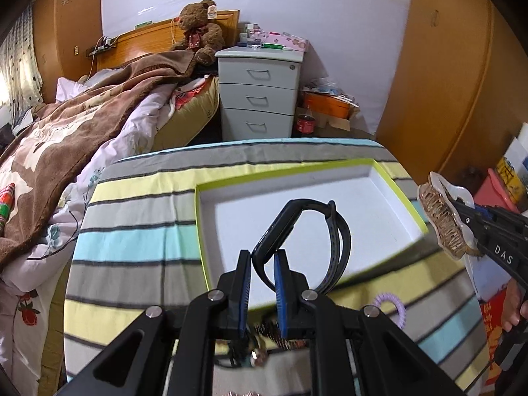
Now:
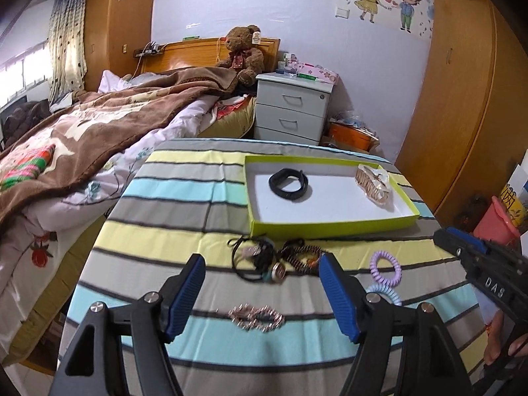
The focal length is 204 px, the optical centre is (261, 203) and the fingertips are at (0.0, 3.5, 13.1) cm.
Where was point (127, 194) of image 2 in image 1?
[77, 257]
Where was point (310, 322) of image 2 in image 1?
out of view
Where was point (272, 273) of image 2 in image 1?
[251, 361]
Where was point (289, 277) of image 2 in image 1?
[272, 356]
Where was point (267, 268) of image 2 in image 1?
[244, 357]
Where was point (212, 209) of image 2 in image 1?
[167, 272]
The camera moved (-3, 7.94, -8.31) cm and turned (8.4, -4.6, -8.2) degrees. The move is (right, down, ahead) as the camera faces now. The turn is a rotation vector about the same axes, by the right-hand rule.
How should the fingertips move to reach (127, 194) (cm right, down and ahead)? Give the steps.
Same point in image 1: (77, 257)
Lens distortion: too large to triangulate
Estimated depth: about 27.4 cm
Right of the camera: about -21.3 cm
Down from the camera: about -1.5 cm
Offset = (right, down, depth) - fingertips = (-21.3, -1.5, 27.4) - (0.0, 3.5, 13.1) = (-21.3, -5.0, 14.3) cm
Between the fingers? no
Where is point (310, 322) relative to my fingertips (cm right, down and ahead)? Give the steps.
Same point in image 1: out of view, so can't triangulate
Estimated depth: about 16.8 cm
Right of the camera: about 4.8 cm
Down from the camera: about 11.5 cm
Offset = (right, down, depth) - fingertips = (4.8, 11.5, 16.8) - (0.0, 3.5, 13.1) = (4.8, 8.0, 3.7) cm
Between the fingers? no
